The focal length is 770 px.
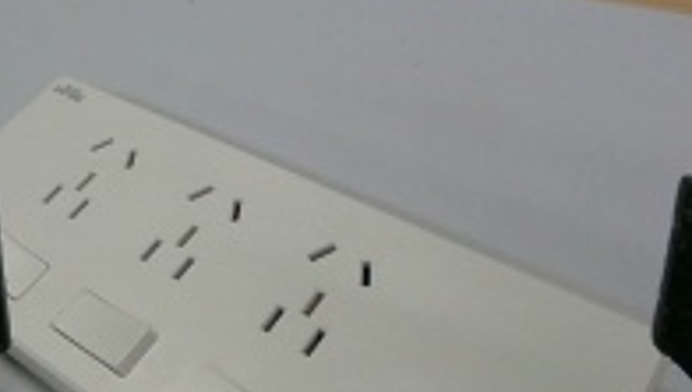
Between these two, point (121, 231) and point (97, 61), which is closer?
point (121, 231)

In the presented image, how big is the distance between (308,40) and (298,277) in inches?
5.12

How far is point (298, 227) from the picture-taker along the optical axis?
214 mm

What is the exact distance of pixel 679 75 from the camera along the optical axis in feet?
0.88

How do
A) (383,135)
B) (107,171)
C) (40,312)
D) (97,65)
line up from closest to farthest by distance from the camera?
(40,312), (107,171), (383,135), (97,65)

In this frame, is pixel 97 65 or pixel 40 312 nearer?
pixel 40 312

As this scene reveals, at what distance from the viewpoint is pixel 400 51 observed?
294mm

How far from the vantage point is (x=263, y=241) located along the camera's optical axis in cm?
21.2

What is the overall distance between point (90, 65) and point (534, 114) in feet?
0.59

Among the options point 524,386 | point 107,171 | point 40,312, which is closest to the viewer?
point 524,386

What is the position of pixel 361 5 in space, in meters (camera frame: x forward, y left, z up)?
(0.315, -0.006, 0.078)

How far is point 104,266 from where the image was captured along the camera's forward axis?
21.2cm

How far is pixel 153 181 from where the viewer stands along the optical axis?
0.23 m

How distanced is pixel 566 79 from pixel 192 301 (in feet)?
0.50

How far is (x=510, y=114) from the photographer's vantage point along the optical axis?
0.27 meters

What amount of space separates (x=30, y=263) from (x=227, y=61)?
0.12 metres

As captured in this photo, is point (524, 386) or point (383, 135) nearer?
point (524, 386)

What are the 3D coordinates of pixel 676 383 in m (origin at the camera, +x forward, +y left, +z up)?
(0.202, -0.081, -0.046)

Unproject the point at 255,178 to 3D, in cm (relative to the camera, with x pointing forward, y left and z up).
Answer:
(22.7, 2.7, 0.5)

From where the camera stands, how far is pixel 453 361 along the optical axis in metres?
0.18

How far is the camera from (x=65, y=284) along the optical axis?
210mm

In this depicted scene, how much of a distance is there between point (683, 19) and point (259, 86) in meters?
0.15

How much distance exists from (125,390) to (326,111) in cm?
12.8
